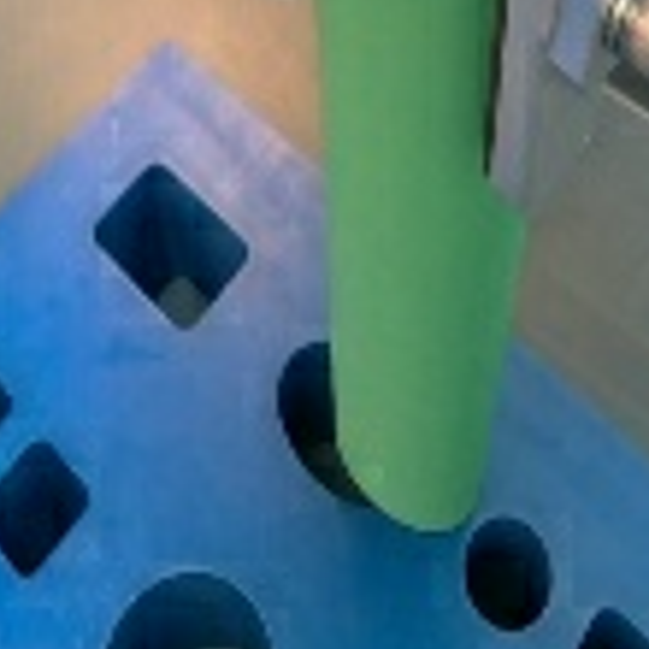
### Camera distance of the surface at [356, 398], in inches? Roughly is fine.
Approx. 8 inches.

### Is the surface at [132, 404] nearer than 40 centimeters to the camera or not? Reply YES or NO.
YES.

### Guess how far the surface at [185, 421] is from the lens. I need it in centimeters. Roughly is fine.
Approx. 26 centimeters.

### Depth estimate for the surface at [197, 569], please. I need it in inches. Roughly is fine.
Approx. 9 inches.

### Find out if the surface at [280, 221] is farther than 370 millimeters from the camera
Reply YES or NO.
NO.

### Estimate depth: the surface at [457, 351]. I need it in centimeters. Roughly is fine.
Approx. 18 centimeters.

